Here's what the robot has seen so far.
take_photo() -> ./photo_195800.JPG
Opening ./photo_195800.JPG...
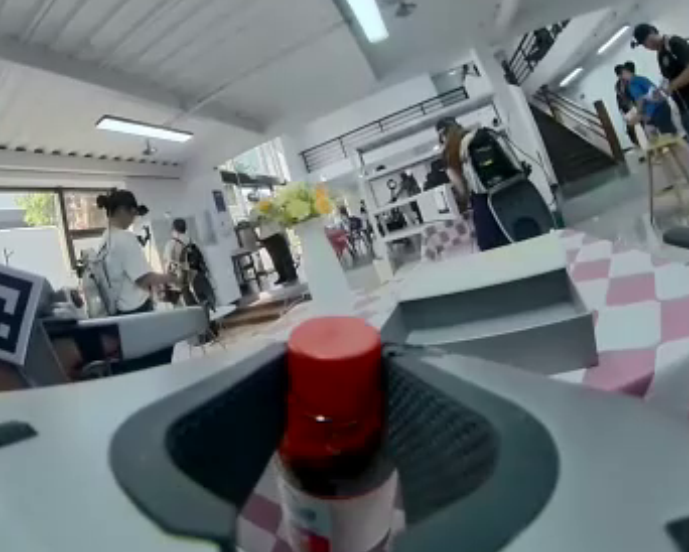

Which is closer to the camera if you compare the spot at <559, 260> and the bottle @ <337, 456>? the bottle @ <337, 456>
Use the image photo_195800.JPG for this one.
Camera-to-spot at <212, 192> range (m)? 4.73m
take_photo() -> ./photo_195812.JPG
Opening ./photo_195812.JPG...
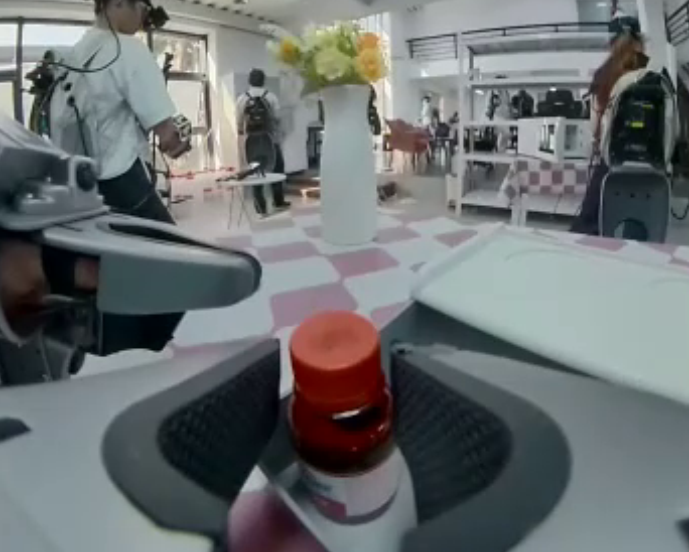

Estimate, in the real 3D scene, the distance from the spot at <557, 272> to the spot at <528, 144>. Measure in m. 1.99m
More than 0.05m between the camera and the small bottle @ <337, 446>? yes
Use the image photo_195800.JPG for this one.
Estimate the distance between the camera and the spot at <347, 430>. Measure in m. 0.11m
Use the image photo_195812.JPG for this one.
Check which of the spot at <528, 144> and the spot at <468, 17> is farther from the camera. the spot at <468, 17>
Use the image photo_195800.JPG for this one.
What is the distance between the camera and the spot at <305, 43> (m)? 2.37m
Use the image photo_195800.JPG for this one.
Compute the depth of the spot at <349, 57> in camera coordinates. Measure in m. 2.90m
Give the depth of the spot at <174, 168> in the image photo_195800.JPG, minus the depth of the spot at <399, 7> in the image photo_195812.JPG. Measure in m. 1.53m
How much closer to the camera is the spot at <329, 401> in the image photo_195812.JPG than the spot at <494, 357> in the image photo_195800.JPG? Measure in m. 0.19m
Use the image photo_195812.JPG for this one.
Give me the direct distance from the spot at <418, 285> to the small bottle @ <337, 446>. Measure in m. 0.11m
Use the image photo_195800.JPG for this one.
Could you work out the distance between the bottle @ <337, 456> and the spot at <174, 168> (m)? 5.34m
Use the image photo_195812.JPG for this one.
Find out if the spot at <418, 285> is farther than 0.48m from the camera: no
